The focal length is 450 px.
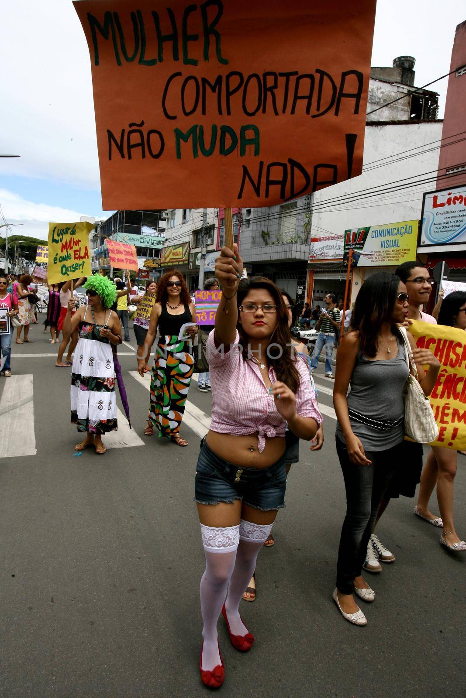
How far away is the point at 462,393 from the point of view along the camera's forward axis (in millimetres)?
3303

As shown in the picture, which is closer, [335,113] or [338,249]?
[335,113]

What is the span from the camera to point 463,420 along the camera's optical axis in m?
3.22

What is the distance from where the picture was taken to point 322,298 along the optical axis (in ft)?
79.8

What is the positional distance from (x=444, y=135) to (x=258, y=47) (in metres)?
17.2

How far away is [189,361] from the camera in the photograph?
521 cm

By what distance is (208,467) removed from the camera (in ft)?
6.75

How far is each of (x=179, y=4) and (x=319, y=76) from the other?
70cm

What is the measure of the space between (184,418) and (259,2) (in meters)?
5.12

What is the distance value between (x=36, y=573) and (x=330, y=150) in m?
2.92

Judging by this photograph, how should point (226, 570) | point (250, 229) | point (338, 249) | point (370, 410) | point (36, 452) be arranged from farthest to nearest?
point (250, 229)
point (338, 249)
point (36, 452)
point (370, 410)
point (226, 570)

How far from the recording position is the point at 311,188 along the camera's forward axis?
209 centimetres

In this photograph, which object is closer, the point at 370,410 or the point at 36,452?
the point at 370,410

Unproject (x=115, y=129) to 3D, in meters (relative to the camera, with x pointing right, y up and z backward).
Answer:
(-0.57, 1.07, -2.17)

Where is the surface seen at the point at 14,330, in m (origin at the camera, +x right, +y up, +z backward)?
(-7.92, 0.69, -16.11)

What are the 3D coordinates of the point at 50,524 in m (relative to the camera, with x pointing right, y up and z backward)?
(-1.37, -1.32, -3.34)

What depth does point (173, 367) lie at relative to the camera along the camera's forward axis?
5.17 metres

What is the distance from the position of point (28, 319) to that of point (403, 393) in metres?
12.3

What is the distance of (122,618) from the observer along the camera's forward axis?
7.89 feet

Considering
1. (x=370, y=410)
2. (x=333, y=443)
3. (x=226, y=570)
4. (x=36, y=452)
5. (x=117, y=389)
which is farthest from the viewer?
(x=117, y=389)

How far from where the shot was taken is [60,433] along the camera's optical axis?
18.0 ft

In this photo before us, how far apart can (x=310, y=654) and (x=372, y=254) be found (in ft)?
61.1

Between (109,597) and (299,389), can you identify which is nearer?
(299,389)
